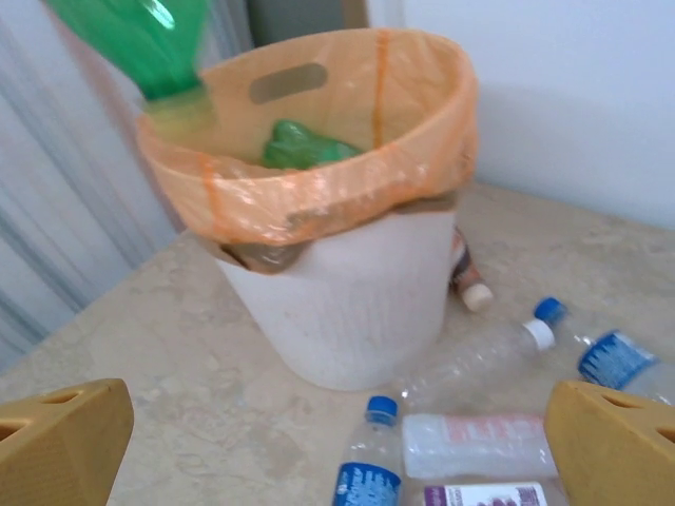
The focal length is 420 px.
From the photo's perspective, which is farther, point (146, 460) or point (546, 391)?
point (146, 460)

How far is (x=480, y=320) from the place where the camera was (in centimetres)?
49.4

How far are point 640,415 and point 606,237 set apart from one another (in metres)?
0.569

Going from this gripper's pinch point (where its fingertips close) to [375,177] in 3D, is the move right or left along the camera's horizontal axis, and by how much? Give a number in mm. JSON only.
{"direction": "right", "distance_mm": 23}

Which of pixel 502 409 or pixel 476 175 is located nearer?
pixel 502 409

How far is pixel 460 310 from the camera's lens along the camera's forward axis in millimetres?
509

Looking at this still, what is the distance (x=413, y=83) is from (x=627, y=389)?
341 mm

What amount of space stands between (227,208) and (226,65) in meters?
0.225

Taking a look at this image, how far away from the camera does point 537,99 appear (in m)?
0.560

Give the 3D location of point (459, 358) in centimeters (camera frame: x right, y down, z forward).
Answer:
(13.8, 12.1, 46.1)

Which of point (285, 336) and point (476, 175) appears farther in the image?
point (476, 175)

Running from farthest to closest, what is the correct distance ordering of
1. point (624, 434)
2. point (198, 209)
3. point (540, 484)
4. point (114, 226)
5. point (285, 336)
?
point (114, 226)
point (285, 336)
point (540, 484)
point (198, 209)
point (624, 434)

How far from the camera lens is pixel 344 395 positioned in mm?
458

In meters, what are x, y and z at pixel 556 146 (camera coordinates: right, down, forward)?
(0.312, -0.147, 0.582)

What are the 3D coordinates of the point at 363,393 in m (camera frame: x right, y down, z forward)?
(0.031, 0.157, 0.456)

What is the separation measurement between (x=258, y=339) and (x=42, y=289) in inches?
15.20

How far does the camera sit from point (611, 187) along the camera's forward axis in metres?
0.569

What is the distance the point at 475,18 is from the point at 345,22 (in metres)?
0.223

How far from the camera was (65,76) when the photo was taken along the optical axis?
0.575 meters

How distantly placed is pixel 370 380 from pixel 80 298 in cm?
54.1

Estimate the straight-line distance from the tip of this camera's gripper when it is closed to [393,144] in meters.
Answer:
0.182

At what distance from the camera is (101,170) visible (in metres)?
0.656

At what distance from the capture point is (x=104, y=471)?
0.086 meters

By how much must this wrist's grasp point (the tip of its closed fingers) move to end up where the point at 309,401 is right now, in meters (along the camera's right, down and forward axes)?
(-0.029, 0.134, 0.367)

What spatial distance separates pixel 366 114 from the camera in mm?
467

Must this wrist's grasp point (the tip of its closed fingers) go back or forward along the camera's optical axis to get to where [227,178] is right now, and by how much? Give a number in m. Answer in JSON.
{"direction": "forward", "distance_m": 0.161}

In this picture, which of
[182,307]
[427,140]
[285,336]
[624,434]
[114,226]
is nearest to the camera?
[624,434]
